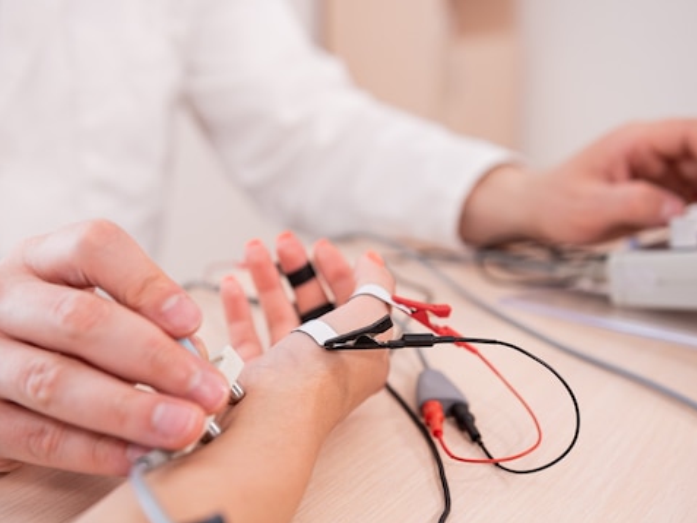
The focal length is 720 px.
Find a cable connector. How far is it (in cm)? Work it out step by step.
Position in the image: (209, 424)
Edge pixels: (151, 468), (237, 352)
Apparent span = √((237 - 151)² + (468 - 352)²) = 144 px
Real span ≈ 5.2 cm
Depth = focal length · real span / apparent span = 720 · 5.2 / 144 = 26.0 cm
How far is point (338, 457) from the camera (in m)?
0.273
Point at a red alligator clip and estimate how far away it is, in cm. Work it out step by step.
Position in the image: (424, 316)
Edge pixels: (393, 295), (472, 348)
Apparent span = √((472 - 393)² + (348 - 295)²) = 95 px
Real span ≈ 3.9 cm
Depth = focal length · real span / apparent span = 720 · 3.9 / 95 = 29.6 cm
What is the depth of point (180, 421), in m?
0.227
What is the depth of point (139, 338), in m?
0.236
